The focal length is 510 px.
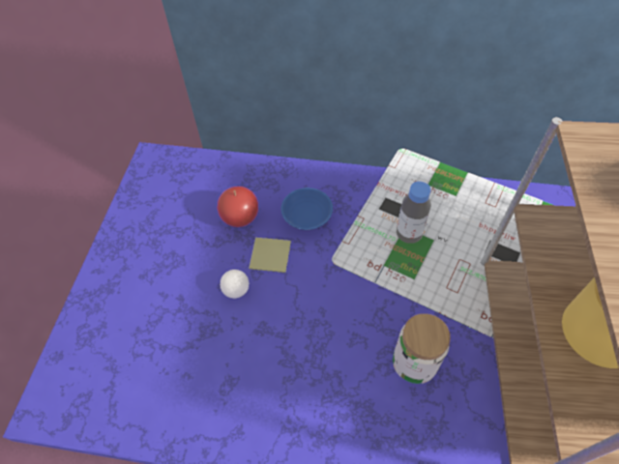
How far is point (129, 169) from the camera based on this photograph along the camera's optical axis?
2.996 ft

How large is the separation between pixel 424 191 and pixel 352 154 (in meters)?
0.564

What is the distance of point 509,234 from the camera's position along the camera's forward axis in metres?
0.818

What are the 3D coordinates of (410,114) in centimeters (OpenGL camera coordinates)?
(22.6, 26.3, -113.9)

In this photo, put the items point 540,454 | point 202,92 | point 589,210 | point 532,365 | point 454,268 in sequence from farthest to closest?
point 202,92 > point 454,268 > point 532,365 > point 540,454 > point 589,210

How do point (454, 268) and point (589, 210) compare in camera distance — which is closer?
point (589, 210)

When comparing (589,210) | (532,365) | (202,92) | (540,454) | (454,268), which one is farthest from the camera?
(202,92)

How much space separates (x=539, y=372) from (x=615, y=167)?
12.20 inches

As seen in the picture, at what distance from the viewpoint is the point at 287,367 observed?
2.312ft

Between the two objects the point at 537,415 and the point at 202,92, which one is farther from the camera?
the point at 202,92

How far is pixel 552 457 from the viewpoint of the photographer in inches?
24.63

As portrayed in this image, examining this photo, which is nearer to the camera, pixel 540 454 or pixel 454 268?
pixel 540 454

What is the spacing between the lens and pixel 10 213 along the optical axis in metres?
1.857

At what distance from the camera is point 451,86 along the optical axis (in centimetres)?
106.0

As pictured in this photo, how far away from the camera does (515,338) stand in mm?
712

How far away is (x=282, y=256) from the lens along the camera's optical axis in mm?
801

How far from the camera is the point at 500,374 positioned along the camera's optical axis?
684 millimetres

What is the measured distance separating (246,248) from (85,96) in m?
1.748

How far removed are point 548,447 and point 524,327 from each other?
15.9cm

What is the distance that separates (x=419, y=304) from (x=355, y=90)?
548 millimetres

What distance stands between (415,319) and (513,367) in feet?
0.565

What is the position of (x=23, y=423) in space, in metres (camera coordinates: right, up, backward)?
(-0.375, -0.252, -0.670)

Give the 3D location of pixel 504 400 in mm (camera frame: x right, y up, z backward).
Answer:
(254, -220, -665)
